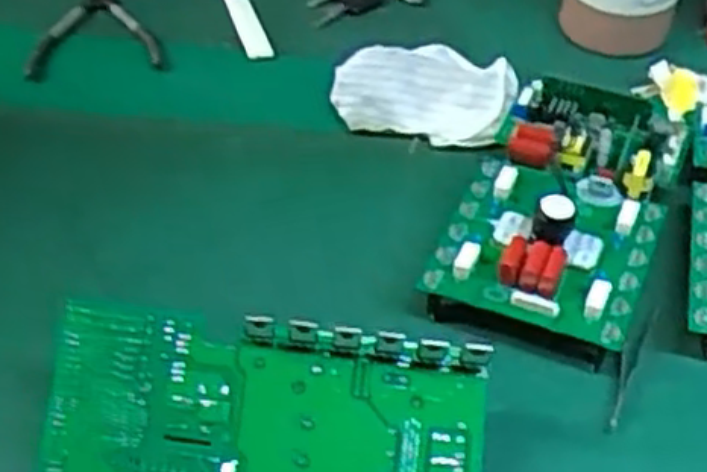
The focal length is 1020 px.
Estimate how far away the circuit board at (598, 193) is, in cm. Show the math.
Edges: (634, 95), (554, 349)
Physical span ≈ 17.2 cm
Apparent span = √((634 − 554)² + (349 − 95)²) = 266 px
Depth = focal length × physical span / apparent span = 1020 × 17.2 / 266 = 66.0 cm
